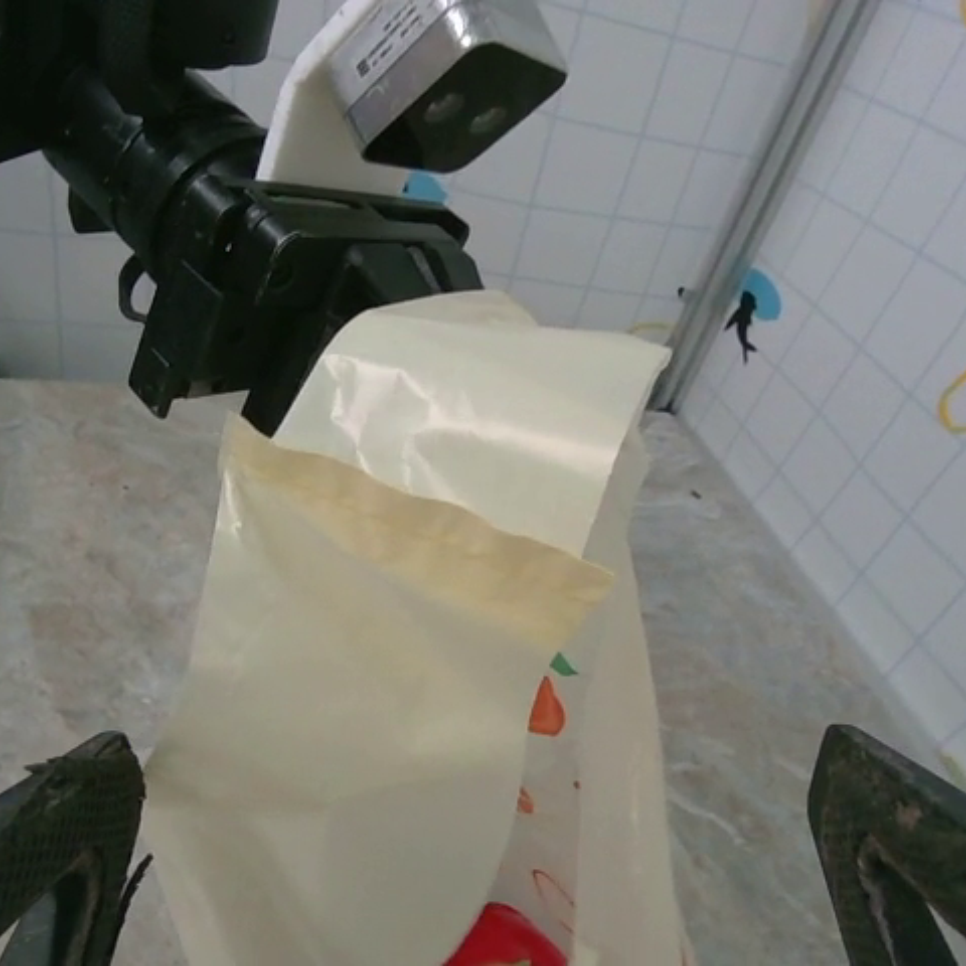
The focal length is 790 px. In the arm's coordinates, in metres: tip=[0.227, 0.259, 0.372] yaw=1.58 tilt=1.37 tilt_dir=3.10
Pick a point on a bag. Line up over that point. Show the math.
Bag: pixel (413, 665)
Where the gripper would land: (454, 824)
Offset right in the picture: about -0.008 m
Offset up in the picture: about 0.016 m
Picture right, in the arm's axes = (cos(yaw), sin(yaw)) = (cos(1.58), sin(1.58)) = (-0.009, 1.000)
Picture up, in the arm's axes = (-sin(yaw), cos(yaw)) = (-1.000, -0.009)
Move = offset right * picture right + offset up * picture up = -0.008 * (-0.009, 1.000) + 0.016 * (-1.000, -0.009) = (-0.016, -0.008) m
New position = tip + move = (0.227, 0.259) + (-0.016, -0.008) = (0.211, 0.251) m
Length of the move = sqrt((-0.016)^2 + (-0.008)^2) = 0.018 m
Already lined up (within 0.02 m)? 0.018 < 0.02, so yes
